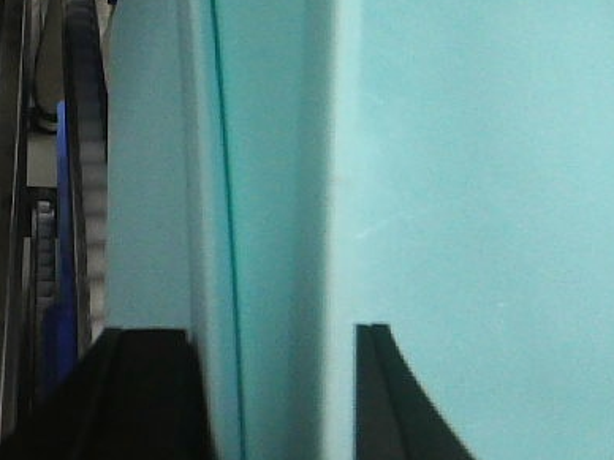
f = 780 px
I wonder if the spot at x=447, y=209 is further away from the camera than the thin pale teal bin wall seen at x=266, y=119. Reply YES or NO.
YES
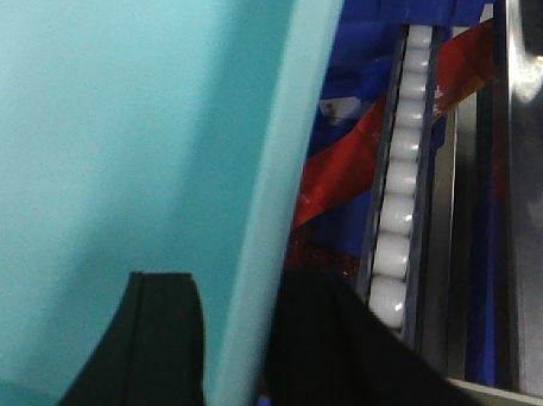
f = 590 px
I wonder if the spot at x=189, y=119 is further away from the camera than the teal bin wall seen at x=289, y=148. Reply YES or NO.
YES
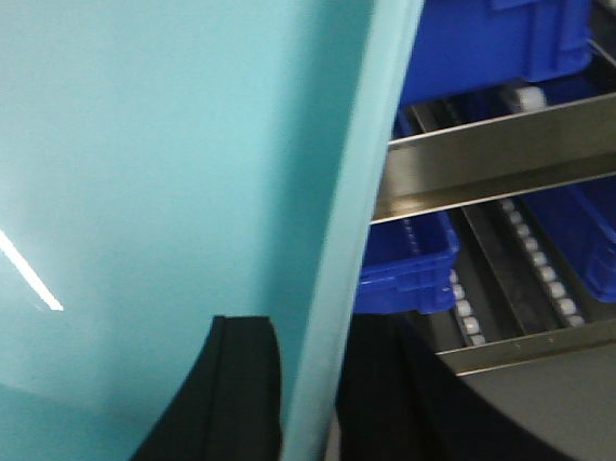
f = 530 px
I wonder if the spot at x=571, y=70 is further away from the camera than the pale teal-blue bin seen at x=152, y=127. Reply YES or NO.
YES
